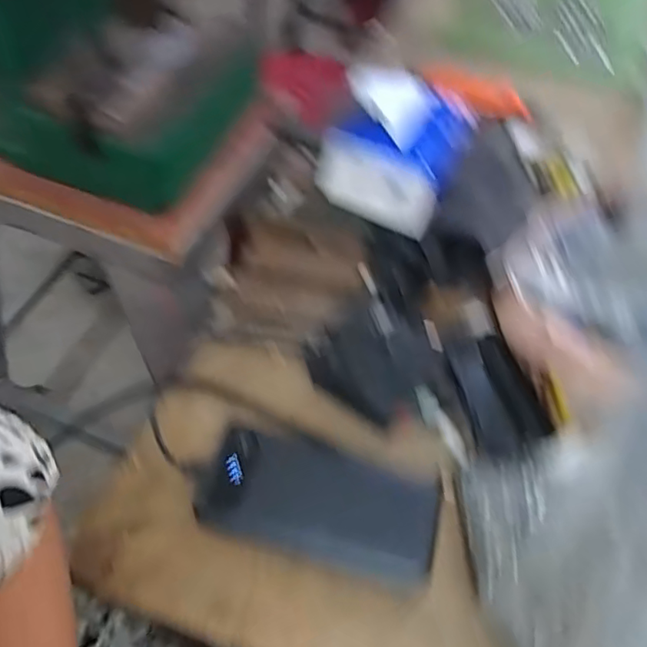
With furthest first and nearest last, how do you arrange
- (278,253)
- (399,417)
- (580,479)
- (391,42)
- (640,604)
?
(391,42) > (278,253) > (399,417) > (580,479) > (640,604)

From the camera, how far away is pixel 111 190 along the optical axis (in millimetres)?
596

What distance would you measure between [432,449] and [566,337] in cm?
13.6

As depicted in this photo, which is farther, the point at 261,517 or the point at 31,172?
the point at 31,172

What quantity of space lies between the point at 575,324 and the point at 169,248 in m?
0.38

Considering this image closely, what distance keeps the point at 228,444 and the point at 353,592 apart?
127mm

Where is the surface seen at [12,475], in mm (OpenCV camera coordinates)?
(-148, 72, 268)

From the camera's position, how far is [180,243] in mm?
565

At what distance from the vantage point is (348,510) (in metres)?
0.38

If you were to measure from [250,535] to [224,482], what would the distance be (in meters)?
0.04

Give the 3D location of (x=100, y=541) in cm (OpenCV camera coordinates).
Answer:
(-14.5, 14.1, 36.6)

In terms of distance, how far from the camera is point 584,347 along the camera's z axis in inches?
16.96

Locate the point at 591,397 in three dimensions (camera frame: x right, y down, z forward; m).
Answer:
(0.194, 0.054, 0.413)

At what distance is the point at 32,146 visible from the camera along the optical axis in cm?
57.8

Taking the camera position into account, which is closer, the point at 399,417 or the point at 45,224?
the point at 399,417

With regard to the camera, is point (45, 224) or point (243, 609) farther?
point (45, 224)

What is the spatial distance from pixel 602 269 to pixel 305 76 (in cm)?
87.9

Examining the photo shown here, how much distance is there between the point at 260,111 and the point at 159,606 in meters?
0.52

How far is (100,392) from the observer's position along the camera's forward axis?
120.2 cm

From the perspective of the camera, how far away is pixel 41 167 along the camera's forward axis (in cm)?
59.3

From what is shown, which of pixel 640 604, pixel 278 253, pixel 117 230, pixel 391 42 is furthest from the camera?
pixel 391 42

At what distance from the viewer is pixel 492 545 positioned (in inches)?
14.32

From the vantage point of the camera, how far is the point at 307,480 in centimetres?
38.6
